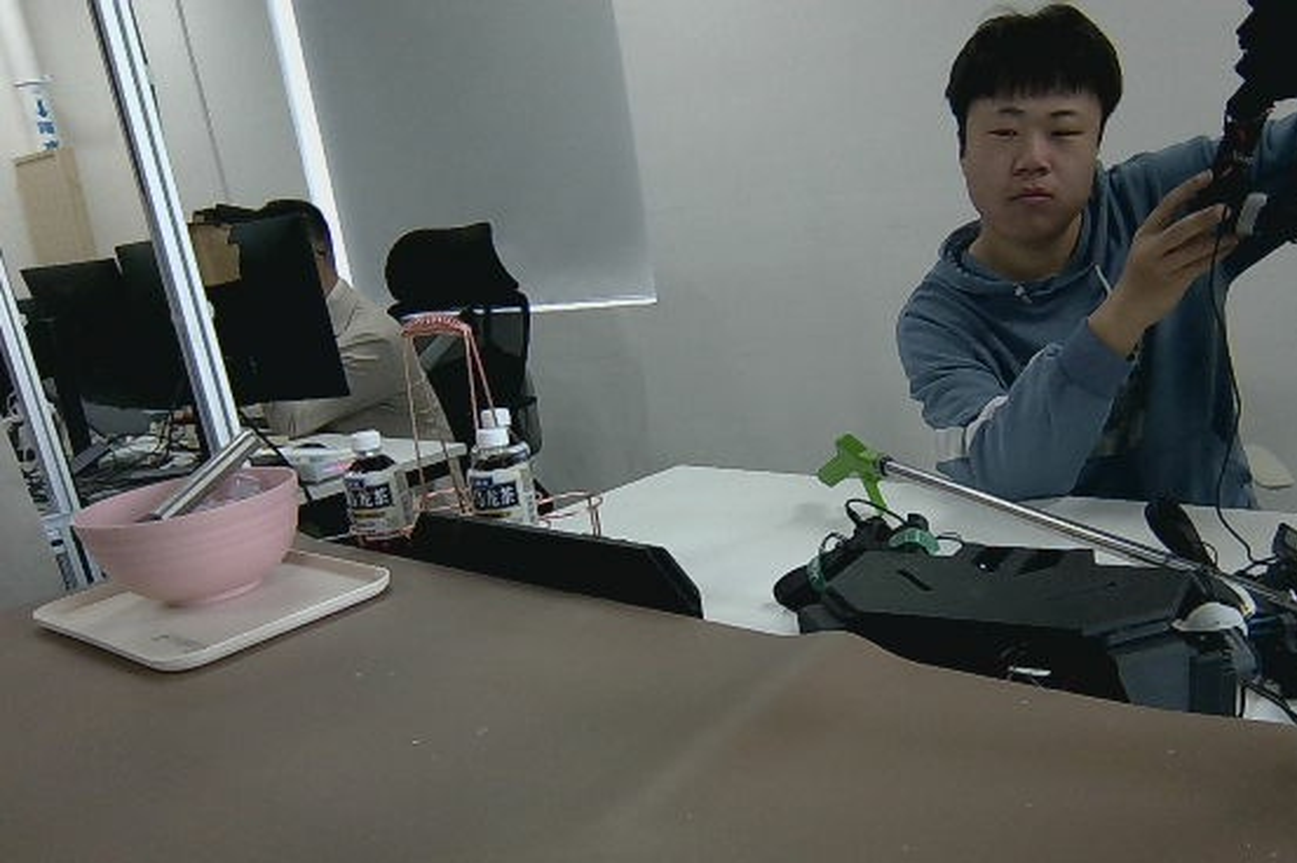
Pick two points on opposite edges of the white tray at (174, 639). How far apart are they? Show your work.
True span: about 26.5 cm
Edges: (77, 637), (387, 583)
Apparent span = sqrt((387 - 77)^2 + (637 - 583)^2) = 315 px
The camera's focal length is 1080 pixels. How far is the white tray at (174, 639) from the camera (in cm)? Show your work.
Distance = focal length * true span / apparent span = 1080 * 26.5 / 315 = 90.9 cm
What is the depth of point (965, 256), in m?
1.541
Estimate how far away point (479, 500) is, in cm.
108.2
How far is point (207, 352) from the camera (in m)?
1.202
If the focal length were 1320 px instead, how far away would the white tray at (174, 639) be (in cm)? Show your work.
Distance = focal length * true span / apparent span = 1320 * 26.5 / 315 = 111.0 cm
